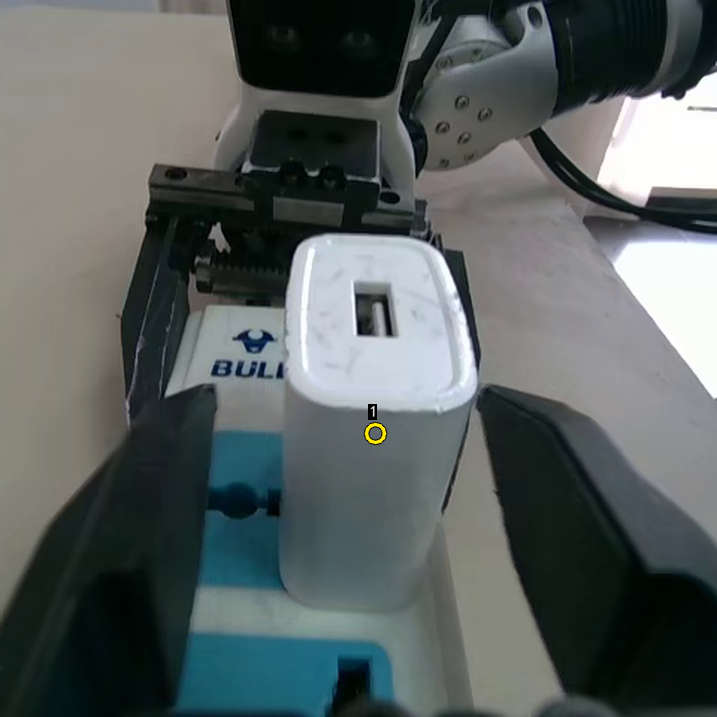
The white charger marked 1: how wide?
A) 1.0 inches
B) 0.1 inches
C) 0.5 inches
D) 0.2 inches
A

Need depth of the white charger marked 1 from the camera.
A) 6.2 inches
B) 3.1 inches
B

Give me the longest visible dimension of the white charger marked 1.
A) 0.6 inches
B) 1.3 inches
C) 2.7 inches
C

